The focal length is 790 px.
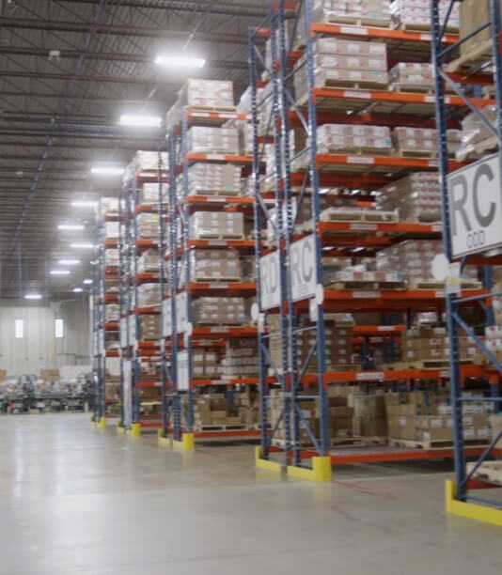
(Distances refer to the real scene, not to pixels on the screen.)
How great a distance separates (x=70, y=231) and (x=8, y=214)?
4033mm

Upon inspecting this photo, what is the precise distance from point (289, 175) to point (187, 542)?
5147mm

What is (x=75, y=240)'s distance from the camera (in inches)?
1563

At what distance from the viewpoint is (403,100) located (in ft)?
31.4

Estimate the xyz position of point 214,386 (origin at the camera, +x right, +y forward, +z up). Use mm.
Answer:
(-788, 17172, -2160)

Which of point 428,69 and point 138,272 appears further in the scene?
point 138,272

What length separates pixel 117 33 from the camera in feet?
58.1

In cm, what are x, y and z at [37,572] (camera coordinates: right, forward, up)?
(-127, 470, -170)

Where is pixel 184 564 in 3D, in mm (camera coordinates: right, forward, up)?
(-405, 4820, -1693)

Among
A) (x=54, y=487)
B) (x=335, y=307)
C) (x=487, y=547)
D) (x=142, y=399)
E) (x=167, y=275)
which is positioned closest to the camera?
(x=487, y=547)

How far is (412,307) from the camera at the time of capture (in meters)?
10.6

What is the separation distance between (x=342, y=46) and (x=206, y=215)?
195 inches

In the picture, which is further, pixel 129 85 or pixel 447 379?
pixel 129 85

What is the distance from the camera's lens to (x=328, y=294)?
8.97 metres

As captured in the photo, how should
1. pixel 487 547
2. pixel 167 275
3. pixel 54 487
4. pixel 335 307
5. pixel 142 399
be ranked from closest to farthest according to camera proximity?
1. pixel 487 547
2. pixel 54 487
3. pixel 335 307
4. pixel 167 275
5. pixel 142 399

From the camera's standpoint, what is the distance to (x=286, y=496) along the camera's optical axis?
750cm

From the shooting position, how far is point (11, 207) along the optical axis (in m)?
33.4

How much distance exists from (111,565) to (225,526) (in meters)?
1.37

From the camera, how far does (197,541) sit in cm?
548

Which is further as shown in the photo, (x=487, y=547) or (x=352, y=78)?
(x=352, y=78)

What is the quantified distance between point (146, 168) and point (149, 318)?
11.1 ft

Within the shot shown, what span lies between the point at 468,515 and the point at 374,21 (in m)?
6.07

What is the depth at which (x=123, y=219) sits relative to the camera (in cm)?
2120
